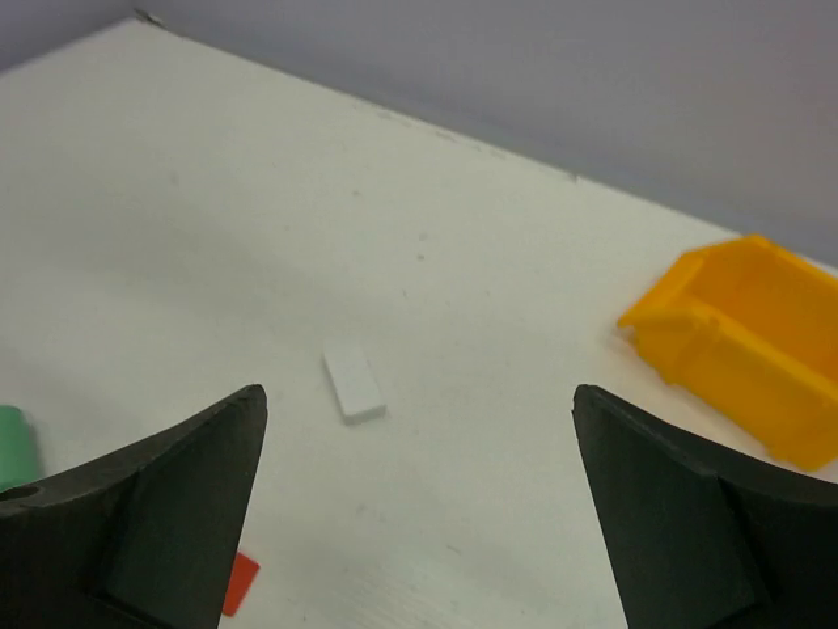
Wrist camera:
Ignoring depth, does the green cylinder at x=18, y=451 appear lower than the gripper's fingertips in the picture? Yes.
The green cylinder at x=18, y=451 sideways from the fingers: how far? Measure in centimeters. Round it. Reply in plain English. The lateral offset of the green cylinder at x=18, y=451 from the gripper fingertips is 26 cm to the left.
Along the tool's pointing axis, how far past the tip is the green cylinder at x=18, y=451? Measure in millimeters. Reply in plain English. For the fingertips to be even with the green cylinder at x=18, y=451, the arm must advance 60 mm.
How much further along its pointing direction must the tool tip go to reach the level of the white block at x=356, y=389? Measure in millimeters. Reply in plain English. Counting only the direction the gripper points, the white block at x=356, y=389 is ahead of the jaw tips by 117 mm.
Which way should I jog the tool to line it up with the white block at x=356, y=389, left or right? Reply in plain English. In this image, the white block at x=356, y=389 sits on the gripper's left.
